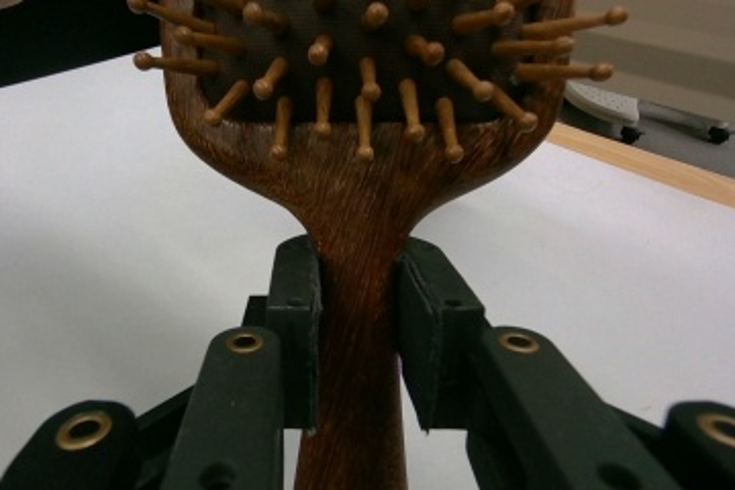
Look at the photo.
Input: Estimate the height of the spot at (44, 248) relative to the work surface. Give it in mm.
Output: 0 millimeters
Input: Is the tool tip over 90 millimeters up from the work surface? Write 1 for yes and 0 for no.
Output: 1
